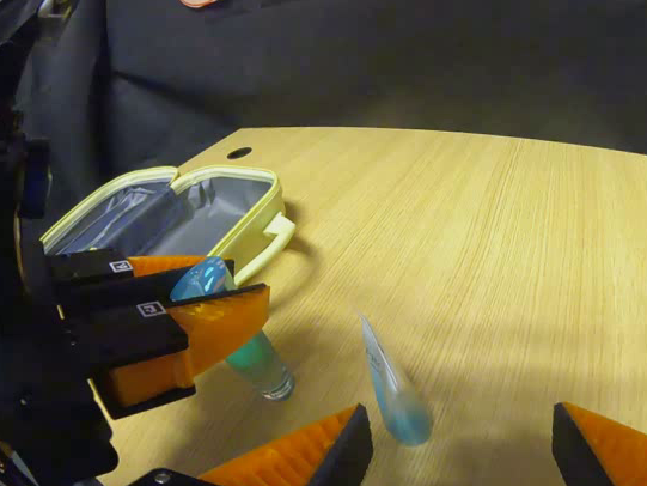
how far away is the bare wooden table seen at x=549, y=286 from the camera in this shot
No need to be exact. 12 inches
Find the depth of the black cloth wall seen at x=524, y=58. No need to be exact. 18 inches
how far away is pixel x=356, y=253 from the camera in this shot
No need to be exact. 17 inches
